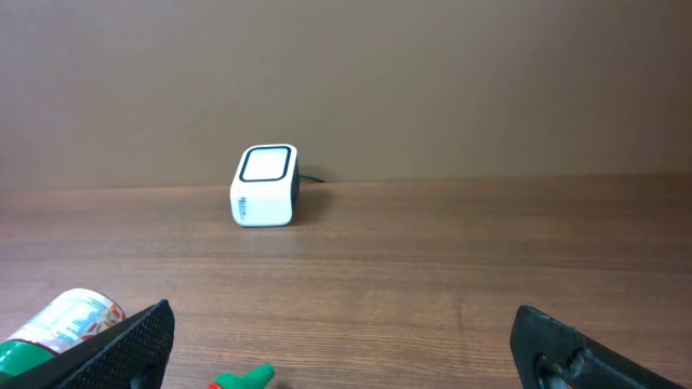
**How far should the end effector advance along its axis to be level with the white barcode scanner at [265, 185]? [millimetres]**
Projected onto the approach axis, the distance from the fingertips to the white barcode scanner at [265, 185] comes to 386 mm.

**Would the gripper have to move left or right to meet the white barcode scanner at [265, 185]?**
Relative to my fingers, the white barcode scanner at [265, 185] is on my left.

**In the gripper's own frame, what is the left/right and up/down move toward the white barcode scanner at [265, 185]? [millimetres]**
The alignment correction needed for the white barcode scanner at [265, 185] in the gripper's own frame is 113 mm to the left and 126 mm down.

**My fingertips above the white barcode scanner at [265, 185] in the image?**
No.

